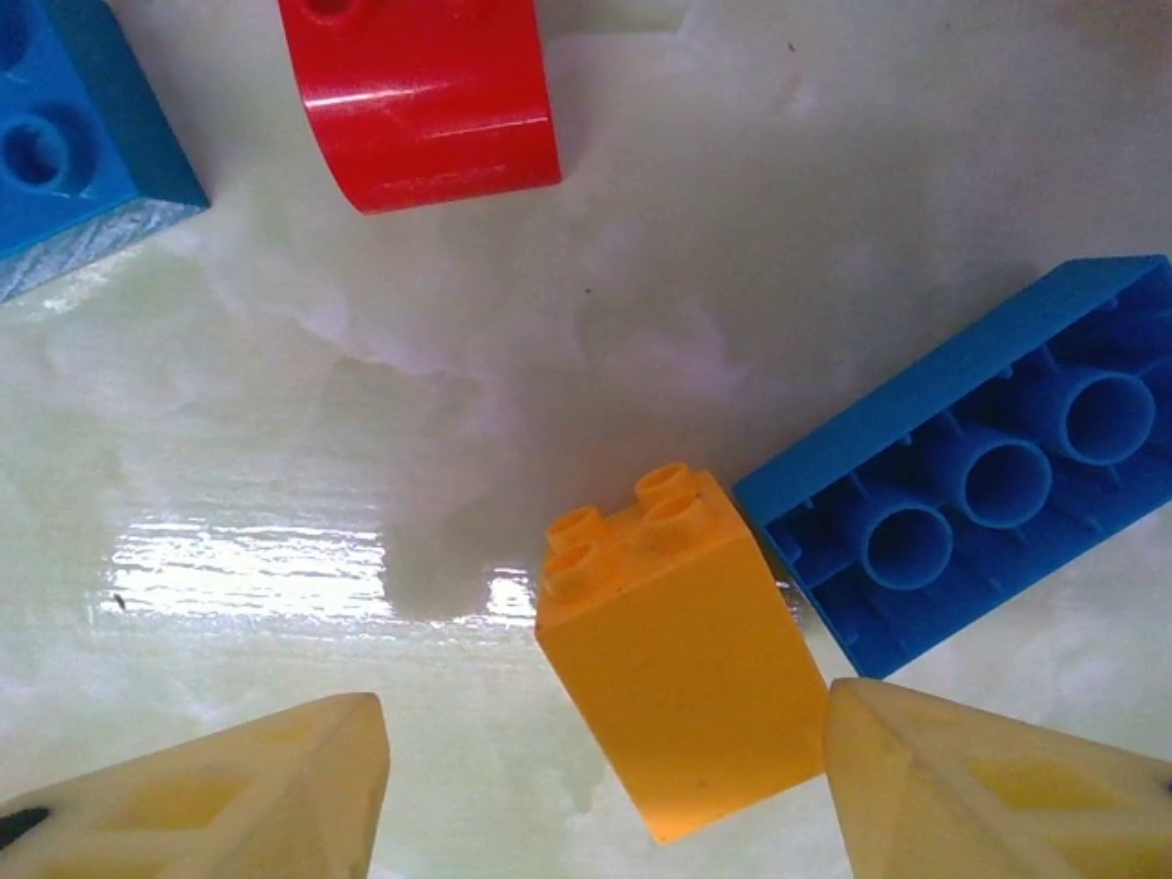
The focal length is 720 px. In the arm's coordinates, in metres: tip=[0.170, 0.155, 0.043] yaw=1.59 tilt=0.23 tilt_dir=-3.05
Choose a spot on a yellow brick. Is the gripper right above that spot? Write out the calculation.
Yellow brick: pixel (669, 636)
Going straight down, the gripper lands at: (604, 703)
Offset right in the image ≈ 0.009 m
Offset up in the image ≈ 0.010 m
Image right, in the arm's axes = (cos(yaw), sin(yaw)) = (cos(1.59), sin(1.59)) = (-0.019, 1.000)
Image up, in the arm's axes = (-sin(yaw), cos(yaw)) = (-1.000, -0.019)
Move = offset right × image right + offset up × image up = 0.009 × (-0.019, 1.000) + 0.010 × (-1.000, -0.019) = (-0.010, 0.009) m
Goal = tip + move = (0.170, 0.155) + (-0.010, 0.009) = (0.160, 0.164) m
Distance to move = √((-0.010)² + 0.009²) = 0.013 m
Lined up (within 0.02 m)? 0.013 < 0.02, so yes
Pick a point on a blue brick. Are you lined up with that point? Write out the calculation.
Blue brick: pixel (1011, 449)
Going straight down, the gripper lands at: (604, 703)
Offset right in the image ≈ 0.060 m
Offset up in the image ≈ 0.031 m
Image right, in the arm's axes = (cos(yaw), sin(yaw)) = (cos(1.59), sin(1.59)) = (-0.019, 1.000)
Image up, in the arm's axes = (-sin(yaw), cos(yaw)) = (-1.000, -0.019)
Move = offset right × image right + offset up × image up = 0.060 × (-0.019, 1.000) + 0.031 × (-1.000, -0.019) = (-0.032, 0.059) m
Goal = tip + move = (0.170, 0.155) + (-0.032, 0.059) = (0.138, 0.214) m
Distance to move = √((-0.032)² + 0.059²) = 0.067 m
Lined up (within 0.02 m)? 0.067 ≥ 0.02, so no
